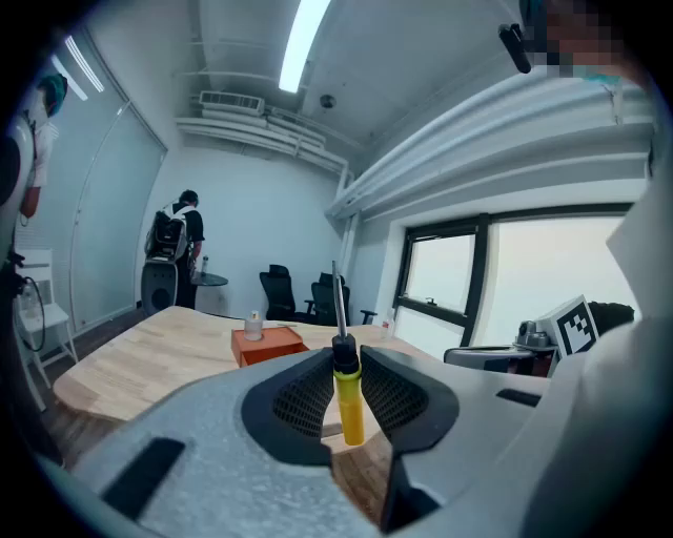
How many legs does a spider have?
A spider has eight legs.
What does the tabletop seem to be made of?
The tabletop seems to be made of light-coloured wood.
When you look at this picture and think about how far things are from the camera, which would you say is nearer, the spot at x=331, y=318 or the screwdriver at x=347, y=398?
The screwdriver at x=347, y=398.
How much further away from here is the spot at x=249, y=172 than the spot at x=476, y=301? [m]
1.04 m.
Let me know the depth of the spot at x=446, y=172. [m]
1.04 m.
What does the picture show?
It shows a wide-angle view of a gripper holding a yellow-handled screwdriver in an office-like room with a wooden table.
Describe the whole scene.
A gripper holds a screwdriver with a yellow and black handle above a light wooden table in a white-walled room. An orange-red box sits on the table, with black office chairs and a person wearing a backpack behind it. There are pipes along the ceiling, a long bright light, and dark-framed windows on the right.
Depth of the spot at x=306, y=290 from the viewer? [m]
2.46 m.
